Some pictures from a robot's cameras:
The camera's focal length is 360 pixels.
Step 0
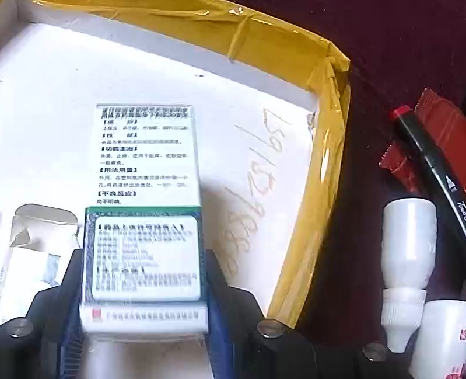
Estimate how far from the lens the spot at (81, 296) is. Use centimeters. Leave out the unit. 8.6
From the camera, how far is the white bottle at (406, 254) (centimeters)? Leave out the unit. 13.5
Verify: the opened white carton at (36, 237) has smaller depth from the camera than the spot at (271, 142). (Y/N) Y
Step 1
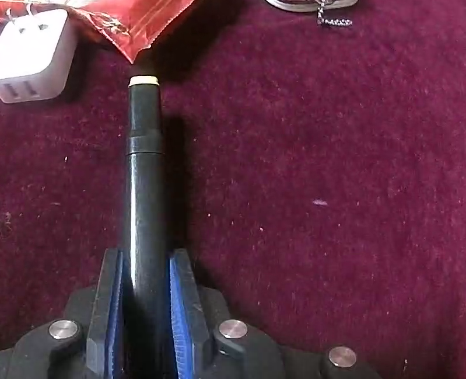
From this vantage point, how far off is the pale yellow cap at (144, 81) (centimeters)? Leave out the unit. 13.5
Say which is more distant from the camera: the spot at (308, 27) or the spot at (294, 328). spot at (308, 27)
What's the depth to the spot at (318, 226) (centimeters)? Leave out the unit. 13.5
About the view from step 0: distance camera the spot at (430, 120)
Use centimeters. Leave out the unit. 18.0
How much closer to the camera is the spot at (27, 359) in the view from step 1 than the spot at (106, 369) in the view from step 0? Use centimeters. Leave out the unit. 5.9
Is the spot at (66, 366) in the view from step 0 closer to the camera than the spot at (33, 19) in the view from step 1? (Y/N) Y
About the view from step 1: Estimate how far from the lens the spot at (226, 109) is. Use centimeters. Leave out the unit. 15.7
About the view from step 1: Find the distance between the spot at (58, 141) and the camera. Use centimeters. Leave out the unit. 14.8
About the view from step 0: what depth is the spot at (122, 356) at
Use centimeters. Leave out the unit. 12.4
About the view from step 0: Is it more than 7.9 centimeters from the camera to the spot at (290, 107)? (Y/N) Y
